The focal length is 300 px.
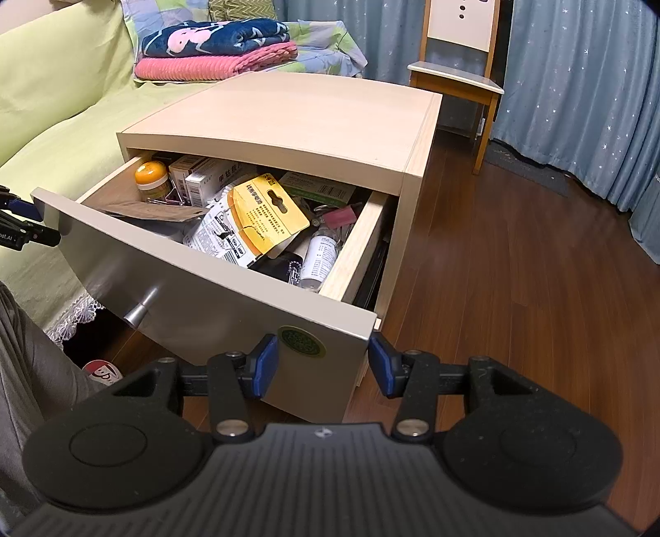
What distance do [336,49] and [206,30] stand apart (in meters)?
0.697

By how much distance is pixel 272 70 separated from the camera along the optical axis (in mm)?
863

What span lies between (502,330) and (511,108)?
1133 mm

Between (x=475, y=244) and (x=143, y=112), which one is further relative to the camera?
(x=475, y=244)

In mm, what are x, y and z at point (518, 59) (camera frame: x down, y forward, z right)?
(-980, 966, 896)

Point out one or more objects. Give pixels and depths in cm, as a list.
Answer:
- dark wooden floor (516, 269): 81.0 cm

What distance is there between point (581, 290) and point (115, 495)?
3.680 ft

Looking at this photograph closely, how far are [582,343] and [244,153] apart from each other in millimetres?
912

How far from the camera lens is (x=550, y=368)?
58.4cm

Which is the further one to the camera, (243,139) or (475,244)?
(475,244)

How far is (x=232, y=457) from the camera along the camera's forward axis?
0.049m

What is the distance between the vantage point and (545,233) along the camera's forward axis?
935 millimetres

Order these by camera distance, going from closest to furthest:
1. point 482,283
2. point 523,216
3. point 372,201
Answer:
point 372,201
point 482,283
point 523,216

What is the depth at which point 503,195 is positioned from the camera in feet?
3.594

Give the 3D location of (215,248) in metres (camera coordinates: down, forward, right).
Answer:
(-0.023, 0.280, -0.101)

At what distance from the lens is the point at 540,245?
0.883 m

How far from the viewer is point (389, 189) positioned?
0.869 feet

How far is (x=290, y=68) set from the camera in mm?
936
